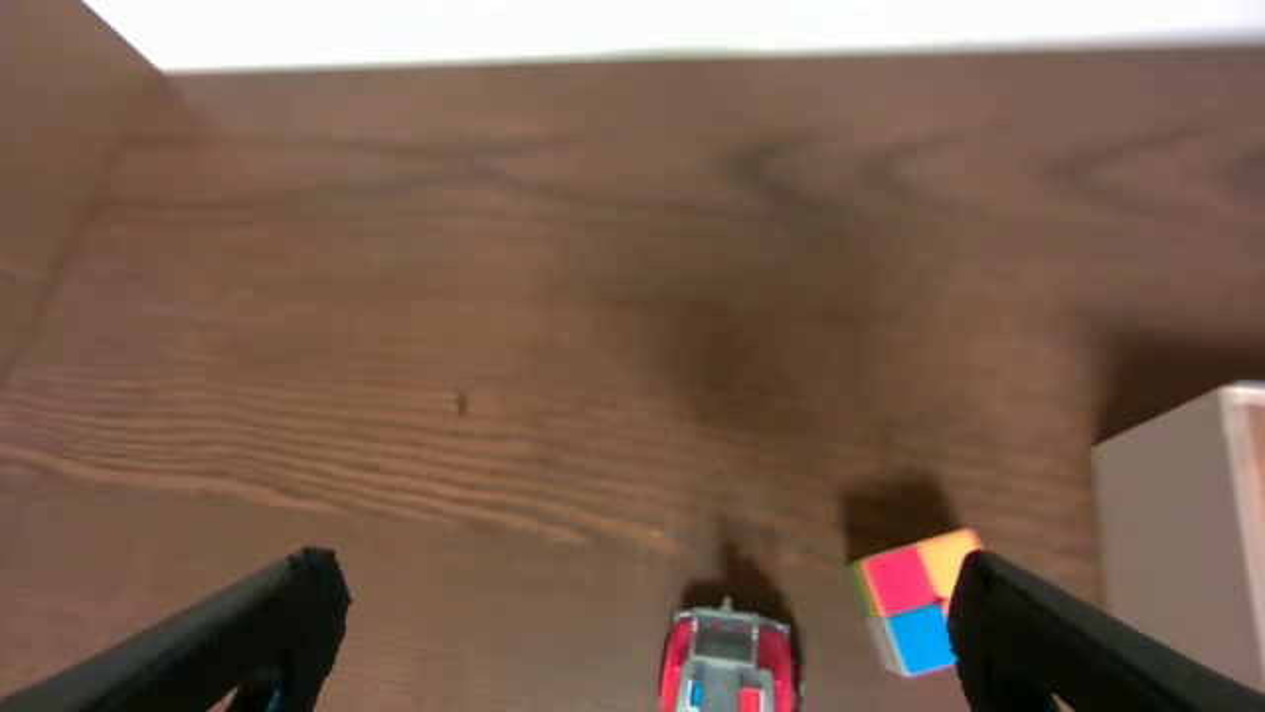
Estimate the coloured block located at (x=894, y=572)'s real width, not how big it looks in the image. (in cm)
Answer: Maybe 2.6 cm.
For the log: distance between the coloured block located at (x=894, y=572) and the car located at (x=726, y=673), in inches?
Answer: They're about 3.5 in apart.
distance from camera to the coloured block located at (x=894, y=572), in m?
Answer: Around 0.279 m.
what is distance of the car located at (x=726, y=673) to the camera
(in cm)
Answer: About 24.7 cm.
